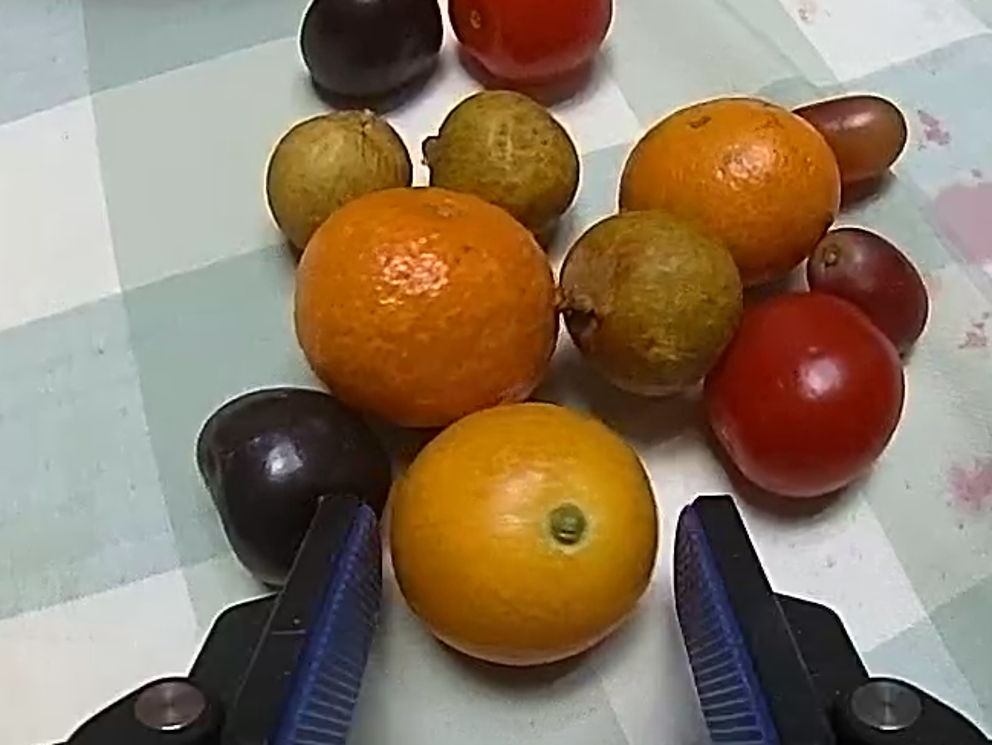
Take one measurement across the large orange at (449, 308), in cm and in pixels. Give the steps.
True span ≈ 3.7 cm
Edges: (295, 308), (554, 308)
Apparent span = 554 - 295 = 259 px
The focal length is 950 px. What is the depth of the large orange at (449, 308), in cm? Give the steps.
Depth = focal length · true span / apparent span = 950 · 3.7 / 259 = 13.6 cm
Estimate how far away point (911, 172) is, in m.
0.191
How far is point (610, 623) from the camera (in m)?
0.114
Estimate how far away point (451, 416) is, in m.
0.130
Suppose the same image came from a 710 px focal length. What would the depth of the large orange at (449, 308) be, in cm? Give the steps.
Depth = focal length · true span / apparent span = 710 · 3.7 / 259 = 10.1 cm
